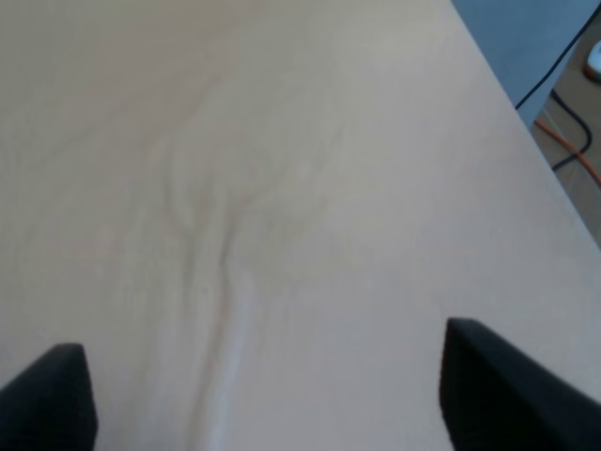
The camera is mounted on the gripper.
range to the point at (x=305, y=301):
0.390 metres
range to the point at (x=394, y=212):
0.424 metres
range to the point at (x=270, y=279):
0.397 metres
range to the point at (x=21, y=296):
0.392 metres
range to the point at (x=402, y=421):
0.352 metres
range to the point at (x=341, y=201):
0.429 metres
